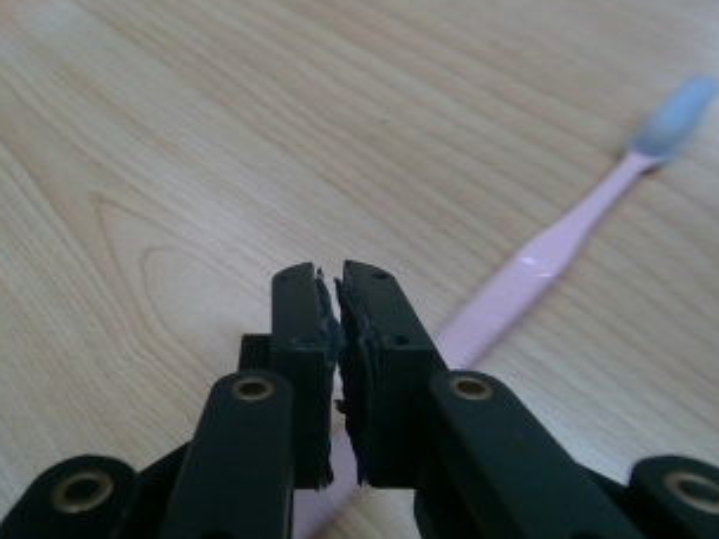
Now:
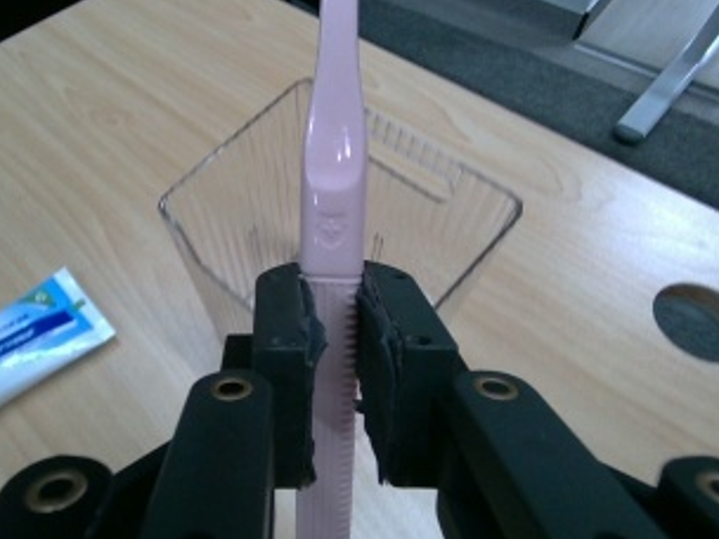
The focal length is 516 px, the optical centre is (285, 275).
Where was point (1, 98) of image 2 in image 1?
out of view
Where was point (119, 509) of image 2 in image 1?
on the gripper
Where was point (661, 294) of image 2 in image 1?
out of view
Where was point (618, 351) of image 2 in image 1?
out of view
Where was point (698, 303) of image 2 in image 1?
out of view
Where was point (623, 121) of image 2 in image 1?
out of view
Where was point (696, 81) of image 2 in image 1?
out of view
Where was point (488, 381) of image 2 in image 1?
on the gripper
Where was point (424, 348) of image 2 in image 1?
on the gripper
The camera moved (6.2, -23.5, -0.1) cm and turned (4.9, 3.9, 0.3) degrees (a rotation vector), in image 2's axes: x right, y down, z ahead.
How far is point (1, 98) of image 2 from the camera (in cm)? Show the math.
Match in image 1: out of view, so can't triangulate
Depth: about 41.3 cm
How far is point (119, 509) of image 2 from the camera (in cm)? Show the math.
Match in image 1: it moves with the camera, so can't triangulate
Depth: about 5.9 cm
